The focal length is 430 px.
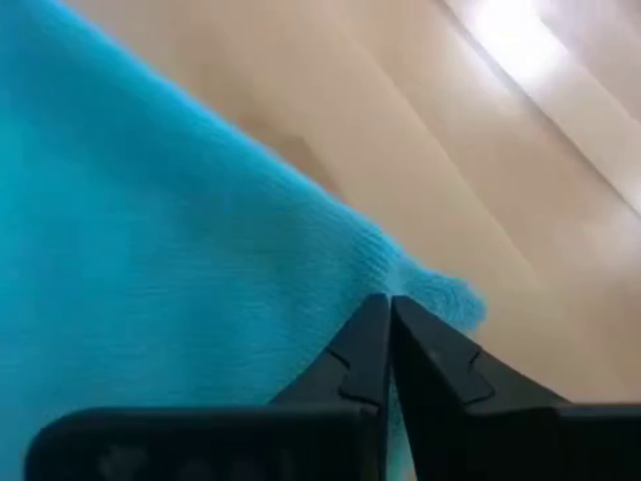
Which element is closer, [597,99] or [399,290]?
[399,290]

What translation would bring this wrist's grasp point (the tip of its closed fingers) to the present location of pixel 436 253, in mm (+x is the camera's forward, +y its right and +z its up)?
(35, 19, 15)

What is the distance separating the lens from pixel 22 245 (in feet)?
0.425

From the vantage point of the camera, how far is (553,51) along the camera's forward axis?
0.187 meters

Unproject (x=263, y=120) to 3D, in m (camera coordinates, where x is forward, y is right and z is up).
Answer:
(0.161, -0.020, 0.043)

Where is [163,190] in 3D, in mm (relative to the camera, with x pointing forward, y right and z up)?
(139, -48, 15)

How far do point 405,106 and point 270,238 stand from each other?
7.9 centimetres

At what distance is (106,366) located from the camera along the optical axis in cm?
11.8

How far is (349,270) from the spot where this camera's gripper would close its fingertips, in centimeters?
2.5

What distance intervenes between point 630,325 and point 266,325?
0.121m

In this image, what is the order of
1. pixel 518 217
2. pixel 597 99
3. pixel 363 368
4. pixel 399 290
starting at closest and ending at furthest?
pixel 363 368 < pixel 399 290 < pixel 518 217 < pixel 597 99

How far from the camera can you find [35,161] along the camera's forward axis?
0.140 metres

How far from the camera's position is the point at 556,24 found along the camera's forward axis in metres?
0.195

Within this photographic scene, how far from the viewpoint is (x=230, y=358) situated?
0.120 metres

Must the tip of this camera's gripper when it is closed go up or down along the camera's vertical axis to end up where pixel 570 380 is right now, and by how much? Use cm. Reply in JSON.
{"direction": "down", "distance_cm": 2.5}

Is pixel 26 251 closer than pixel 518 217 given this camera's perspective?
Yes

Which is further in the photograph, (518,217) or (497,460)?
(518,217)

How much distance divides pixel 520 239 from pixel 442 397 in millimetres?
100

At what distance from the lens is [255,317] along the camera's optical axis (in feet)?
0.409

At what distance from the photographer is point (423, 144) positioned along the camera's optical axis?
0.528 ft

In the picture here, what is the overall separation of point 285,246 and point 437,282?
48mm

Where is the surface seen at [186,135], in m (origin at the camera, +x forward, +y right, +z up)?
(0.141, -0.042, 0.033)

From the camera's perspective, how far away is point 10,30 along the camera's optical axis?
151 mm

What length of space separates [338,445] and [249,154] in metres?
0.115

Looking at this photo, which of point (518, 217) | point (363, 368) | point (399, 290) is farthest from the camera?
point (518, 217)

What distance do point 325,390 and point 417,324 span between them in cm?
3.1

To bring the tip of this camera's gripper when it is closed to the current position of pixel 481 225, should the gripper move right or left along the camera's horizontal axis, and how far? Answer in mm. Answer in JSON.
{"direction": "right", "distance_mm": 36}
